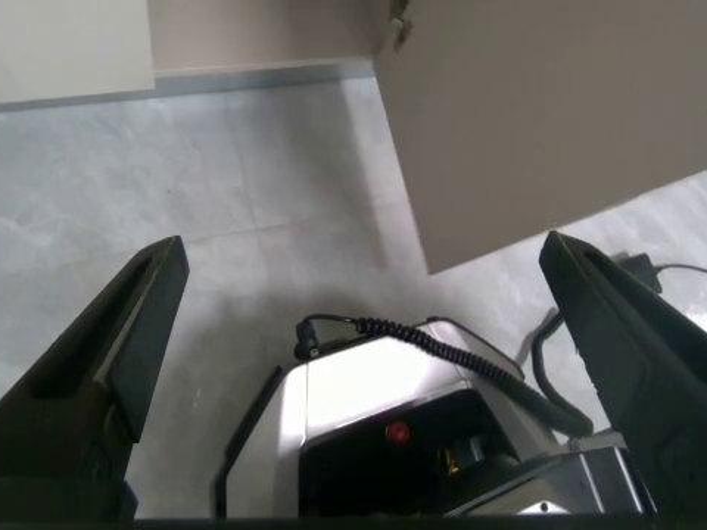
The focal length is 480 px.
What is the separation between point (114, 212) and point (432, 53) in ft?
1.777

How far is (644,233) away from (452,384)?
30.26 inches

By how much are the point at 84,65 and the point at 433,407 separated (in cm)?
62.4

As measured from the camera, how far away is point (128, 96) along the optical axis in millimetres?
777

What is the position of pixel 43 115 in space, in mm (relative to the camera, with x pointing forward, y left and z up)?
(731, 488, 235)

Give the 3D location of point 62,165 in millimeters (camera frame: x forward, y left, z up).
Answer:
(729, 456, 156)

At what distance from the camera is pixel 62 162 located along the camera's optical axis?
73.0 cm

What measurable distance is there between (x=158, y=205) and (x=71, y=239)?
5.49 inches

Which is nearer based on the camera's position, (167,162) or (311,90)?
(167,162)

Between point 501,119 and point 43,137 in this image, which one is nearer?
point 501,119

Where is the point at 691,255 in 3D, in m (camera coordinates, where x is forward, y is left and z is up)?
(1.150, -0.783, 0.022)

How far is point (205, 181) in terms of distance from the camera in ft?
2.645

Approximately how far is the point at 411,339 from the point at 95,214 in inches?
20.66

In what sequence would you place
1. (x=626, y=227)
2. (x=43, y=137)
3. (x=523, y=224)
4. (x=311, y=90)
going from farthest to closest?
(x=626, y=227), (x=311, y=90), (x=43, y=137), (x=523, y=224)

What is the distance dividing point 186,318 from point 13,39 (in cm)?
42.6

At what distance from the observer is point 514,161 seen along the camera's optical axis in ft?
1.945

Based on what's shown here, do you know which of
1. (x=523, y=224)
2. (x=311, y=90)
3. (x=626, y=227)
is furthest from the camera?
(x=626, y=227)

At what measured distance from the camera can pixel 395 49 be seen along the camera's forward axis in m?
0.772

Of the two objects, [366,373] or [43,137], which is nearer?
[366,373]

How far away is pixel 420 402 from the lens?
601mm

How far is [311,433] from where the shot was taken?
0.558 metres

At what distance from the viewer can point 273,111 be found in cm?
87.3

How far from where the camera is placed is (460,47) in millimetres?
650
